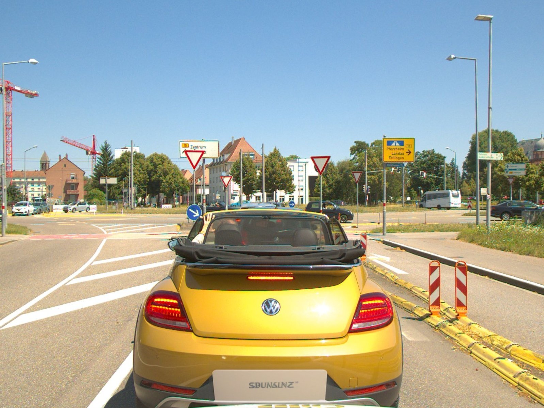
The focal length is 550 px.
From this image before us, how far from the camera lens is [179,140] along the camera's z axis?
25.0m

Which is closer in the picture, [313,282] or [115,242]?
[313,282]

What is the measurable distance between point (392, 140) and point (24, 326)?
69.5 ft

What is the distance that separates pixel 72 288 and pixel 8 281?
213cm

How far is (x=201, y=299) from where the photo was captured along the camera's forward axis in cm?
338

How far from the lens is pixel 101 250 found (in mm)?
18134

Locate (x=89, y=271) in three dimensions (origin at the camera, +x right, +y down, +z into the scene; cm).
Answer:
(-418, 148, 1260)

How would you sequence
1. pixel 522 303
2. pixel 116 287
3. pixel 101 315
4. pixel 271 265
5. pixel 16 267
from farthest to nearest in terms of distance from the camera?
pixel 16 267, pixel 116 287, pixel 522 303, pixel 101 315, pixel 271 265

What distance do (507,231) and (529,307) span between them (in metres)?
12.2

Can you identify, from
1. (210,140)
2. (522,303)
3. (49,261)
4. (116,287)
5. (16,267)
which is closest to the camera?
(522,303)

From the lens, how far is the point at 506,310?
8.04 metres

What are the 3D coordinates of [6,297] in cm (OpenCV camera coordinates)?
(-451, 151, 934)

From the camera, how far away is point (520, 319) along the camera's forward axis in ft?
24.4

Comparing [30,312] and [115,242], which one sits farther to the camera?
[115,242]

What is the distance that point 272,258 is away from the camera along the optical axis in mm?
3707

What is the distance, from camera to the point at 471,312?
775 centimetres

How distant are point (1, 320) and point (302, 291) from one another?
5599mm

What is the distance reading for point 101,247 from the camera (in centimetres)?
1946

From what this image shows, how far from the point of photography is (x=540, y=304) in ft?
28.1

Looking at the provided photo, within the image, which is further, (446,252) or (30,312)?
(446,252)

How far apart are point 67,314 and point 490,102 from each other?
710 inches

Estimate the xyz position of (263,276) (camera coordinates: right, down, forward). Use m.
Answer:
(-0.05, 0.44, 3.48)

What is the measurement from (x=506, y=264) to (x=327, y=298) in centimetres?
1068
